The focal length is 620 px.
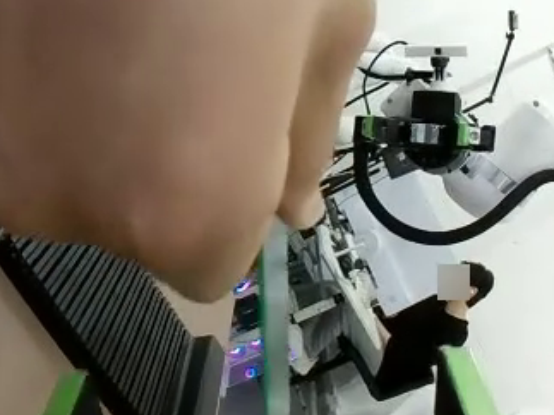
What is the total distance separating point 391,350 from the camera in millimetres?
2975

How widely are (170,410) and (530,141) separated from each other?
56.7cm

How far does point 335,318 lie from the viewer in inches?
113.04

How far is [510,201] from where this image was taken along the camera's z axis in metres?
0.752

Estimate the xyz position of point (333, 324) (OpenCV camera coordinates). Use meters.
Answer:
(0.276, 0.568, 2.963)

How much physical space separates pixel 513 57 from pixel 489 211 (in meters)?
3.793

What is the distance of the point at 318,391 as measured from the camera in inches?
149.86

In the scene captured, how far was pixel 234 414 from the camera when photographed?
112.86 inches

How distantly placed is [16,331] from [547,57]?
4.440 m

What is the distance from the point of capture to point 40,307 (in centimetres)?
47.4

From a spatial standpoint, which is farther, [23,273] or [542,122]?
[542,122]

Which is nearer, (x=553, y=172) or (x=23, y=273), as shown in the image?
(x=23, y=273)

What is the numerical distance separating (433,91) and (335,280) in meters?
2.004

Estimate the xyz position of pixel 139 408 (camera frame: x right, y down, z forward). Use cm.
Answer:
(-12.0, 17.8, 51.8)

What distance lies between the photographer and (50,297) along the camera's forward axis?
1.553ft

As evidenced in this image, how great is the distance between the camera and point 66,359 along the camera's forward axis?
19.31 inches
